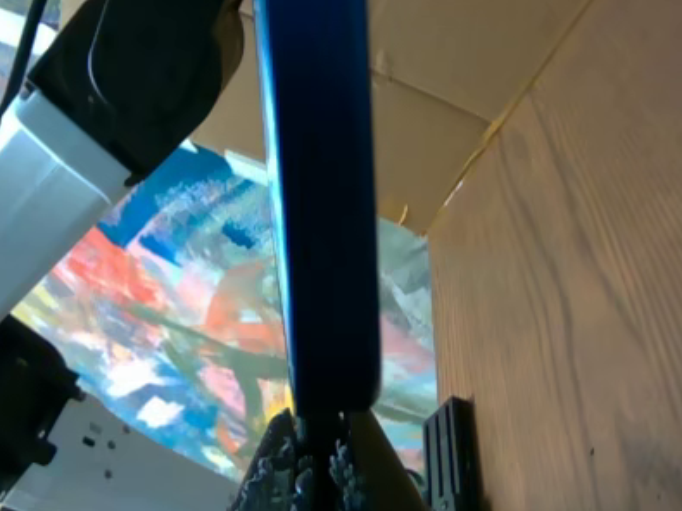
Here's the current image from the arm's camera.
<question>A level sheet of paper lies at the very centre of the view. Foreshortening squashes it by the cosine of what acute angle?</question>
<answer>Around 78°.</answer>
